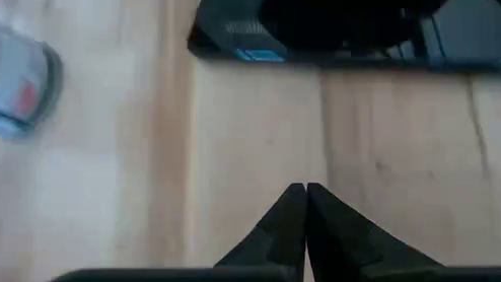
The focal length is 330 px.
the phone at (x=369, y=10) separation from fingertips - 89 mm.
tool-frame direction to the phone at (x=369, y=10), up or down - Up.
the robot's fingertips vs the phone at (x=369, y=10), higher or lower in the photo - Lower.
